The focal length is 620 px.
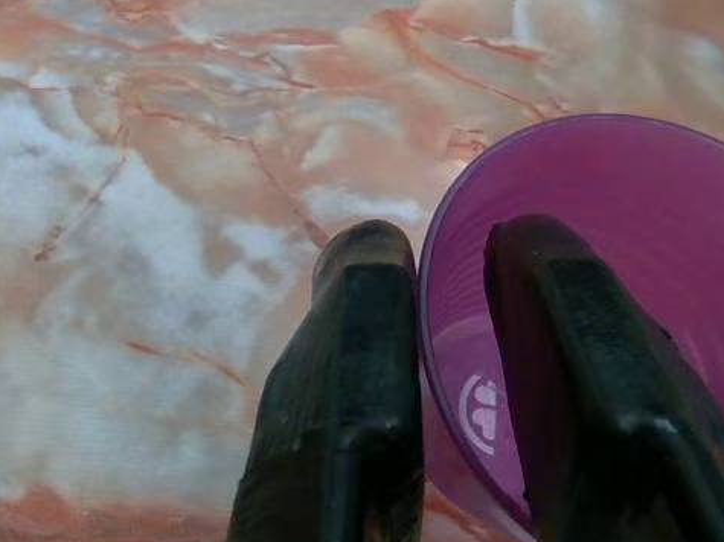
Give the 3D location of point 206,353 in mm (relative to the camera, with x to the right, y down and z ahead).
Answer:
(-43, 23, 171)

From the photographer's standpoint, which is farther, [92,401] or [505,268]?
[92,401]

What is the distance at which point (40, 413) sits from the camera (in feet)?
0.53

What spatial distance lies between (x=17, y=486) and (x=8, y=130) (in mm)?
117

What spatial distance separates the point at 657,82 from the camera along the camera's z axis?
23.7cm

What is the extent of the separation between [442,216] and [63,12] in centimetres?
19.9

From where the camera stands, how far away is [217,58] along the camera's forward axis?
0.23 meters

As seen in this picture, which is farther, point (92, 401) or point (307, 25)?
point (307, 25)

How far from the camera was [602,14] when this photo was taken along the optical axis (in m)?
0.25

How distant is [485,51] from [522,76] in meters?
0.02

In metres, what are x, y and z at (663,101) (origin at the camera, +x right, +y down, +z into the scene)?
(0.117, -0.066, 0.232)

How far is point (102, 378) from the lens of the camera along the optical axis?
166 millimetres

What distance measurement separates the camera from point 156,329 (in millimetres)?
174

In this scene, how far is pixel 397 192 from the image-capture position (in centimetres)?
20.2

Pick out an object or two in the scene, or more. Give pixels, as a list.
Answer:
- purple cup [666, 271]

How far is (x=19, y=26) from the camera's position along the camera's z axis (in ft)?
0.74

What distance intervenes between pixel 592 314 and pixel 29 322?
0.16 metres
